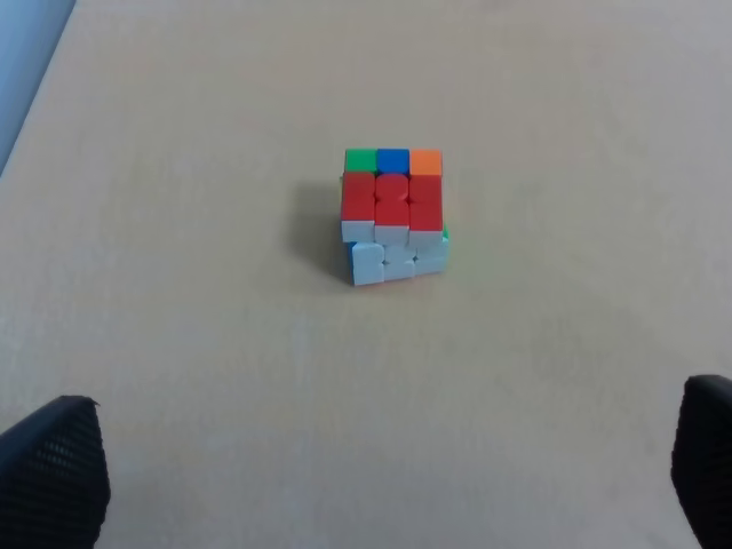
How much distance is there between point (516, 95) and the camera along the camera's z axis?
49.7 cm

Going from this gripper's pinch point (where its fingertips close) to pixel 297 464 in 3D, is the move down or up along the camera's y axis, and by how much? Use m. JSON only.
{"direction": "down", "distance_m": 0.069}

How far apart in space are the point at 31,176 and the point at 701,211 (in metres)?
0.431

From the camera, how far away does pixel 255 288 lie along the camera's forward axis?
16.34 inches

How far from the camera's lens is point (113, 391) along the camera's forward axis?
0.381 metres

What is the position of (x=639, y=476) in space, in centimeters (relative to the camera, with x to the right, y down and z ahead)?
(13.6, 10.1, 35.4)

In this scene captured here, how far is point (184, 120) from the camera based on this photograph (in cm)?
48.8

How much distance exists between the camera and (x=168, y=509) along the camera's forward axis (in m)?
0.347

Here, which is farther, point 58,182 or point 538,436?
point 58,182

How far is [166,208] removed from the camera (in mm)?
447

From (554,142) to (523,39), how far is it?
4.08 inches

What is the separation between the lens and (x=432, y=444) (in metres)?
0.363

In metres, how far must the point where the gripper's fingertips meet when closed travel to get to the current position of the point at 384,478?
0.246

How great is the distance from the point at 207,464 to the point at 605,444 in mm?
205

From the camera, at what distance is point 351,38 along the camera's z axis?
20.93 inches

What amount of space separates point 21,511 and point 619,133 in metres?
0.458

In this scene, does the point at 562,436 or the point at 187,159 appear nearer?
the point at 562,436

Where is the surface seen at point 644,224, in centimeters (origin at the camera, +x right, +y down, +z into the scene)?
(17.1, -3.2, 43.6)

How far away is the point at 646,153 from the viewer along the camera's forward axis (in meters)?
0.467

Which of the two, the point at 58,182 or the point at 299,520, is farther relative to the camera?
the point at 58,182

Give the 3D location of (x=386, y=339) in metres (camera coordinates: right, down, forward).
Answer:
(0.009, 0.036, 0.396)

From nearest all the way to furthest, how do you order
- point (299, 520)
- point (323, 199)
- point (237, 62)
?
1. point (299, 520)
2. point (323, 199)
3. point (237, 62)

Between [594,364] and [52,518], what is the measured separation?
332mm

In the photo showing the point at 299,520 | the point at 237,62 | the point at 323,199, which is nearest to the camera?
the point at 299,520

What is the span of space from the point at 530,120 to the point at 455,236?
0.369ft

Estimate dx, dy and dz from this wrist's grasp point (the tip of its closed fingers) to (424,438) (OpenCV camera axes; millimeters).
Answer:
(25, 57, 245)

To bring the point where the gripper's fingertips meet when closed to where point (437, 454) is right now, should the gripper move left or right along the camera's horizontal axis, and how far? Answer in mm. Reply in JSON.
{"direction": "right", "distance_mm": 31}
